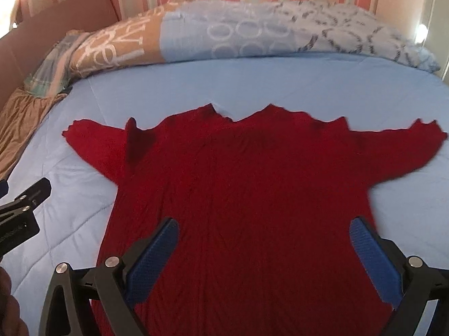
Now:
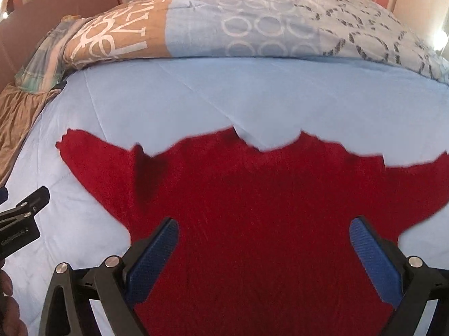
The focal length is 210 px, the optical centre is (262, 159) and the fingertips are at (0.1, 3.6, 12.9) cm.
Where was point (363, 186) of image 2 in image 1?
[327, 144]
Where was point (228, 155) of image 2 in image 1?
[206, 126]
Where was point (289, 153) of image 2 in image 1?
[259, 122]
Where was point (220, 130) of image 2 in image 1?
[200, 108]
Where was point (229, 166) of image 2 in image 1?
[208, 133]
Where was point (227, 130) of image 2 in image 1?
[206, 107]
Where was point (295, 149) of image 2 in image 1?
[264, 118]
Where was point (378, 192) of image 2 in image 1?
[344, 149]
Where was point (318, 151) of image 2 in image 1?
[285, 119]
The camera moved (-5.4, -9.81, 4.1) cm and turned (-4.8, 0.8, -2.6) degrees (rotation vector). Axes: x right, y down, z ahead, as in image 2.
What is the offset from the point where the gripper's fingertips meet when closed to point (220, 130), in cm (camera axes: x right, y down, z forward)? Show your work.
In image 1: (200, 108)
Lens distortion: too large to triangulate
Estimated depth ≈ 36.8 cm
Right of the camera ≈ -7.6 cm
Down from the camera ≈ -5.2 cm
Offset = (right, down, depth) − fingertips = (-7.6, -5.2, 36.8) − (0.1, 3.6, 12.9) = (-7.7, -8.8, 23.9) cm
Between the fingers? no
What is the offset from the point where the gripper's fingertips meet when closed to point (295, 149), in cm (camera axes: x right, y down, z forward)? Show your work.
In image 1: (264, 118)
Lens distortion: small
Corrected for the turn = (264, 118) rotated by (4.8, -0.8, 2.6) degrees = (263, 99)
Shift in y = 99 − 149 = -50 px
Pixels from centre = 99 − 159 = -60 px
Depth = (focal length × move down − pixels from centre × move ahead) ÷ shift = (210 × (-9.81) − (-60) × 4.1) ÷ (-50) = (-2060.1 − (-246)) ÷ (-50) = -1814.1 ÷ (-50) = 36.3 cm
Right of the camera = (x − centre x) × depth ÷ focal length = (295 − 262) × 36.3 ÷ 210 = 5.7 cm
Down from the camera = (y − centre y) × depth ÷ focal length = (149 − 159) × 36.3 ÷ 210 = -1.7 cm
Offset = (right, down, depth) − fingertips = (5.7, -1.7, 36.3) − (0.1, 3.6, 12.9) = (5.6, -5.3, 23.4) cm
Between the fingers? no
